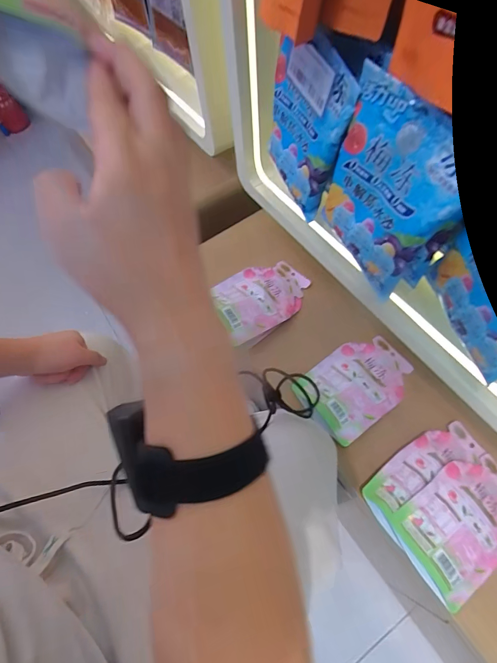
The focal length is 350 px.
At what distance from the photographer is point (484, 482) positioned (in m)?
0.510

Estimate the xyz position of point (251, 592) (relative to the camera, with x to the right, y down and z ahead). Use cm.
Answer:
(0.2, 12.6, 17.0)

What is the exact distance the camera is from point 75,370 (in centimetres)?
52.3

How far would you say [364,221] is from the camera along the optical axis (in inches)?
17.33

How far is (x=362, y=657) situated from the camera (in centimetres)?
74.0

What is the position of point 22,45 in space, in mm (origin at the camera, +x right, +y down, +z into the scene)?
(-116, -147, 181)

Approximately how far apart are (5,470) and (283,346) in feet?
1.554

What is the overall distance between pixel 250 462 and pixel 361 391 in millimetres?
431

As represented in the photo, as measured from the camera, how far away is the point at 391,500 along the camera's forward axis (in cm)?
48.0

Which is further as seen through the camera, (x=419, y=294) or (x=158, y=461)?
(x=419, y=294)

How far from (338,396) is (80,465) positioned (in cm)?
38.0

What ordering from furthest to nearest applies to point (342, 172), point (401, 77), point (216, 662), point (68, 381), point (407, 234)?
1. point (68, 381)
2. point (342, 172)
3. point (407, 234)
4. point (401, 77)
5. point (216, 662)

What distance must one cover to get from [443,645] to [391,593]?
122 millimetres

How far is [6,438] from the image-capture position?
0.429 metres

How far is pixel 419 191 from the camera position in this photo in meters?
0.368

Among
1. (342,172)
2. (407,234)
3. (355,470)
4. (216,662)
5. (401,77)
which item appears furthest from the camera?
(355,470)

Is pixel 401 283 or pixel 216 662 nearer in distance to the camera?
pixel 216 662

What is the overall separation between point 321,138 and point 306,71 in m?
0.075

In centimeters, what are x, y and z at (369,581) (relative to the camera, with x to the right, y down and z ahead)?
(26.8, 55.2, 77.9)

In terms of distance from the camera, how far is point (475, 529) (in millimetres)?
473

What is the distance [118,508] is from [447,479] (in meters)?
0.442

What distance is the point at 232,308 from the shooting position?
1.999 feet

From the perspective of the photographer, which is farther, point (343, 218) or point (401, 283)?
point (401, 283)
